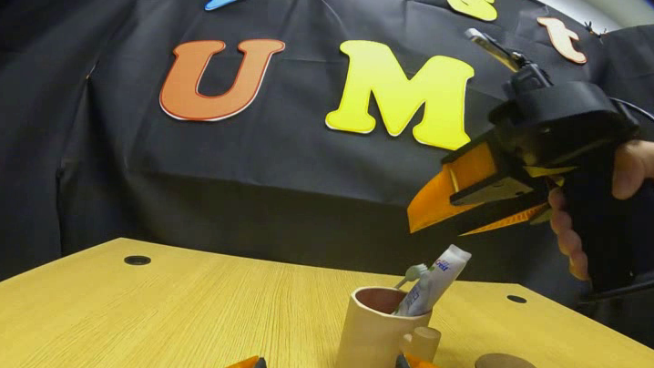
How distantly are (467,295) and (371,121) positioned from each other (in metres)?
0.474

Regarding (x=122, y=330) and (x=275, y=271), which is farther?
(x=275, y=271)

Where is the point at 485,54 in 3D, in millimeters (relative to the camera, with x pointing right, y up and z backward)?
(417, 435, -648)

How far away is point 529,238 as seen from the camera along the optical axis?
0.641m

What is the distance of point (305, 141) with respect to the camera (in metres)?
0.621

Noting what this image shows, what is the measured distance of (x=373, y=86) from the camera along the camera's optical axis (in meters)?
0.639

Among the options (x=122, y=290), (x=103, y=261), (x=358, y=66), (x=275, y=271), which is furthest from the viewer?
(x=358, y=66)

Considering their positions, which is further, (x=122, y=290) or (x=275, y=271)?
(x=275, y=271)

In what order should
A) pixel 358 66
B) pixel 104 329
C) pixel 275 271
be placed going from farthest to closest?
pixel 358 66 → pixel 275 271 → pixel 104 329

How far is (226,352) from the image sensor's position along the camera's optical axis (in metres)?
0.224

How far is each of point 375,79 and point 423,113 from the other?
0.140 metres

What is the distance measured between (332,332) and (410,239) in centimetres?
36.6

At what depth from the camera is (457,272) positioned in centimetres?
20.1

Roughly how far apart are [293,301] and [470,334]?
0.881 ft

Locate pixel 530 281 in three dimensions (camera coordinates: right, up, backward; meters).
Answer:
(0.583, -0.283, -0.637)

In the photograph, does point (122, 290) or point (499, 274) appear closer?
point (122, 290)

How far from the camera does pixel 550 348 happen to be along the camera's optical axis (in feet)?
0.891

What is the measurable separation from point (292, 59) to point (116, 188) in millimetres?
540

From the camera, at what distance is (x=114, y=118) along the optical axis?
56.3cm

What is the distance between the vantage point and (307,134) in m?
0.624

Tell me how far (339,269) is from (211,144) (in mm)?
424

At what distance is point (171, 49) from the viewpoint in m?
0.630

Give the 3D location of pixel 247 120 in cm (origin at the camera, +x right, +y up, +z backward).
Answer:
(-17.4, 16.5, -62.2)
